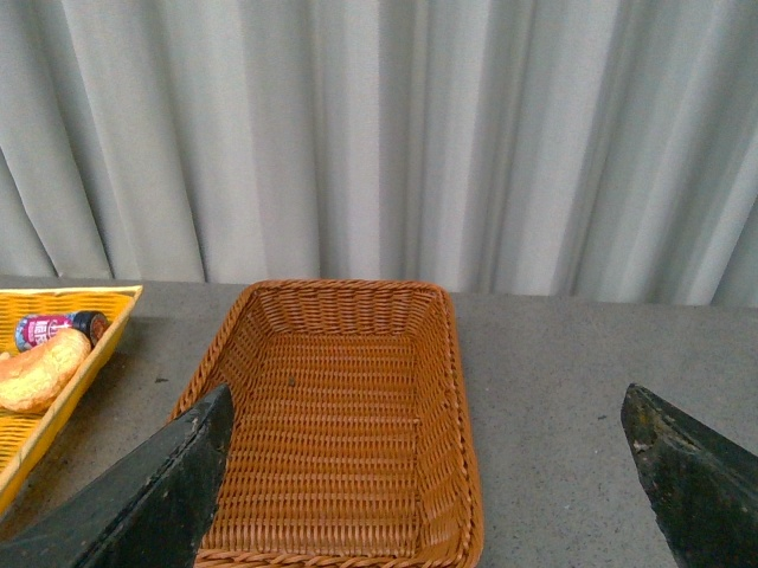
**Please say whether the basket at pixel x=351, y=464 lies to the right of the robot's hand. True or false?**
False

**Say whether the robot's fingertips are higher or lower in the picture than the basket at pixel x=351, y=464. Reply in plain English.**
The robot's fingertips are higher in the picture.

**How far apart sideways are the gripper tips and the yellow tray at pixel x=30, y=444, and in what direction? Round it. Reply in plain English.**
Relative to the jaws, the side-to-side position of the yellow tray is 0.29m left.

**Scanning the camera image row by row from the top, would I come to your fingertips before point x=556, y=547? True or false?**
True.

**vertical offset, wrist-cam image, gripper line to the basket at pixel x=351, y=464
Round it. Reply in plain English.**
In the end effector frame, the vertical misalignment between the approach axis and the basket at pixel x=351, y=464 is 0.27m down.

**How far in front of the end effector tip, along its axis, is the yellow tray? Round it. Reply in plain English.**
Looking down the gripper's axis, the fingertips are behind the yellow tray by 0.19m.

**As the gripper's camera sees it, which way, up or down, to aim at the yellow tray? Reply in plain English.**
For the jaws to point directly at the yellow tray, the camera frame direction is down.

